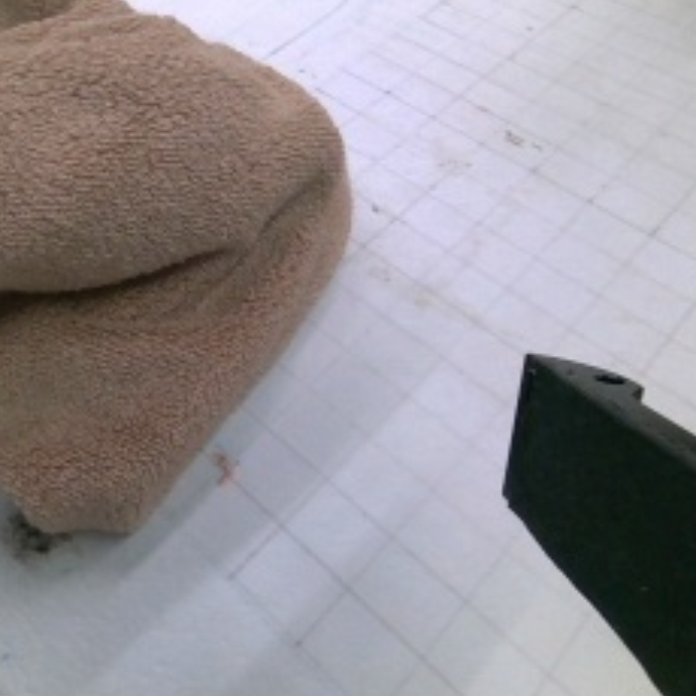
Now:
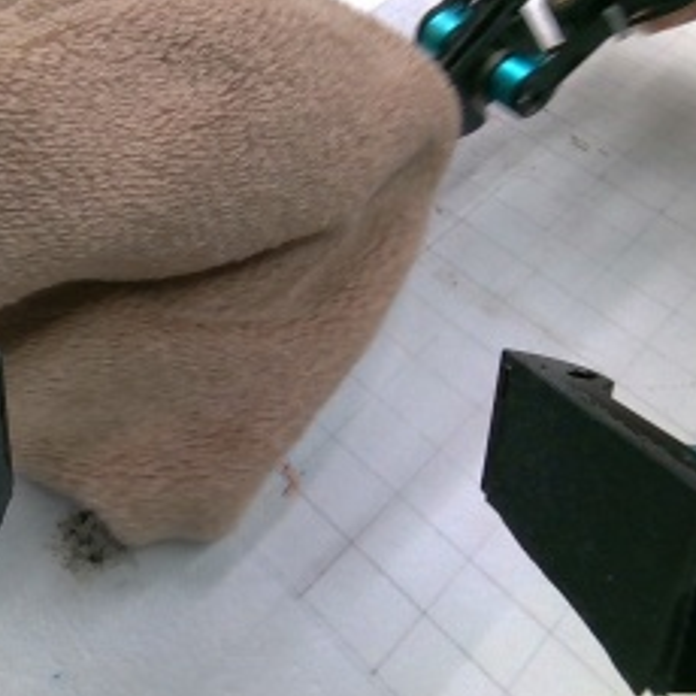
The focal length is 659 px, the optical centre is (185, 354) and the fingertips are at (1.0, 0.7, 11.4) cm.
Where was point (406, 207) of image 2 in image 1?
[303, 229]
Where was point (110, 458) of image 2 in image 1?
[26, 451]
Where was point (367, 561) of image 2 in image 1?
[295, 541]
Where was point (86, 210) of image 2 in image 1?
out of view
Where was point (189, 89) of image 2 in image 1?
[96, 119]
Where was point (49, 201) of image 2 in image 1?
out of view
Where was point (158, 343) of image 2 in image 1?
[74, 349]
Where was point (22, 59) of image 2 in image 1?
out of view
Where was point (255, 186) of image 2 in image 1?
[157, 204]
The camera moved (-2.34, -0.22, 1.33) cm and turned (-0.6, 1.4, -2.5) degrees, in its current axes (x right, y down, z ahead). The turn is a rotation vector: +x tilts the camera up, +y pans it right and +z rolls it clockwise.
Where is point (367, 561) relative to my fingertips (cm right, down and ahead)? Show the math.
Match in image 1: (295, 541)
Lens distortion: small
Without the rotation = (295, 541) rotated by (0.6, -1.4, 2.5) degrees = (270, 537)
Disparity in x = 270 - 367 = -97 px
Pixels from centre = 270 - 185 = 85 px
Depth = (focal length * move right - pixels from centre * move ahead) / disparity = (659 * (-2.34) - 85 * 1.33) / (-97) = (-1542.06 - 113.05) / (-97) = -1655.11 / (-97) = 17.1 cm
Right of the camera = (x - centre x) * depth / focal length = (367 - 185) * 17.1 / 659 = 4.7 cm
Down from the camera = (y - centre y) * depth / focal length = (561 - 354) * 17.1 / 659 = 5.4 cm
Offset = (right, down, depth) - fingertips = (4.7, 5.4, 17.1) - (1.0, 0.7, 11.4) = (3.7, 4.7, 5.7) cm
Is that point where the fingertips would close? no
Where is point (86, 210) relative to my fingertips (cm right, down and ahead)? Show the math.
Match in image 1: out of view, so can't triangulate
Depth: about 13.5 cm
Right of the camera = (x - centre x) * depth / focal length = (86 - 185) * 13.5 / 659 = -2.0 cm
Down from the camera = (y - centre y) * depth / focal length = (210 - 354) * 13.5 / 659 = -2.9 cm
Offset = (right, down, depth) - fingertips = (-2.0, -2.9, 13.5) - (1.0, 0.7, 11.4) = (-3.0, -3.6, 2.1) cm
Is that point where the fingertips would close? no
